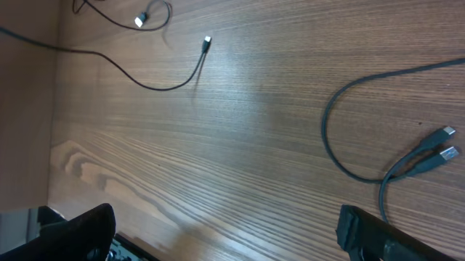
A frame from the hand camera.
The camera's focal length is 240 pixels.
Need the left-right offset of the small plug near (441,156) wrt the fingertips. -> 0.215 m right.
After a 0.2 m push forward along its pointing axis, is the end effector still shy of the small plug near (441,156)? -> No.
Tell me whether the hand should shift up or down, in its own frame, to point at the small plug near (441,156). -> Down.
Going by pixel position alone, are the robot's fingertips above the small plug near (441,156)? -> No.
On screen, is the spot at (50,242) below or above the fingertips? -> Below.
